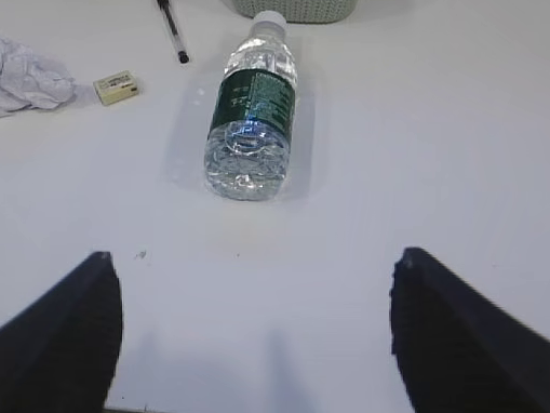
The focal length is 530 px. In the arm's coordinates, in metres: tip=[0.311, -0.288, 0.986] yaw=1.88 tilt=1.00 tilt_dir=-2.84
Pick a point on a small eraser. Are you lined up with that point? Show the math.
Small eraser: at (115, 85)
Where the gripper would land if lowered vertically: (248, 407)
Error right in the picture ≈ -0.110 m
Error up in the picture ≈ 0.251 m
Picture right, in the arm's axes = (cos(yaw), sin(yaw)) = (cos(1.88), sin(1.88)) = (-0.304, 0.953)
Picture up, in the arm's axes = (-sin(yaw), cos(yaw)) = (-0.953, -0.304)
Move = error right × picture right + error up × picture up = -0.110 × (-0.304, 0.953) + 0.251 × (-0.953, -0.304) = (-0.206, -0.181) m
Target = tip + move = (0.311, -0.288) + (-0.206, -0.181) = (0.105, -0.469) m
Distance to move = √((-0.206)² + (-0.181)²) = 0.274 m
Lined up (within 0.02 m)? 0.274 ≥ 0.02, so no
